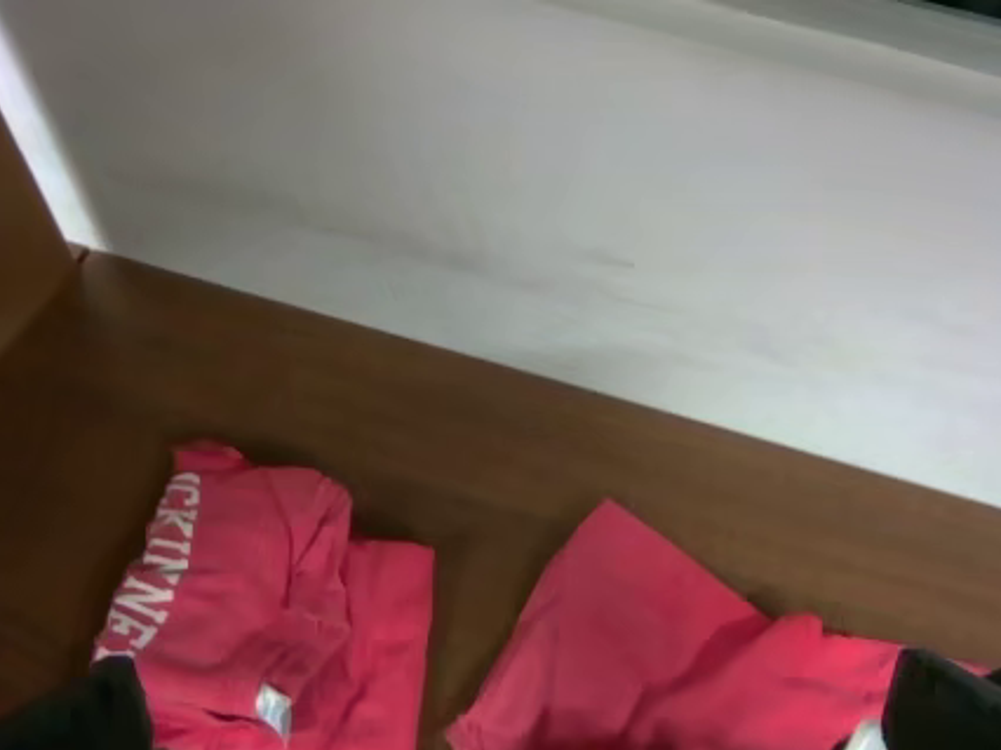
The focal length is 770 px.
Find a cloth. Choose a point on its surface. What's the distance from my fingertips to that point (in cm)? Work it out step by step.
Where the fingertips would meet: at (516, 694), depth ≈ 9.5 cm
Cloth: at (269, 612), depth ≈ 55.3 cm
Ahead = object depth - fingertip depth = 55.3 - 9.5 = 45.8 cm
Right of the fingertips ≈ -18.5 cm
Down from the fingertips ≈ 10.3 cm
Total distance = sqrt(ahead^2 + right^2 + down^2) = sqrt(45.8^2 + (-18.5)^2 + 10.3^2) = 50.5 cm
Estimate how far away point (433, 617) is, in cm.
61.2
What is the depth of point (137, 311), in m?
0.747
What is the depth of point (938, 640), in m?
0.650
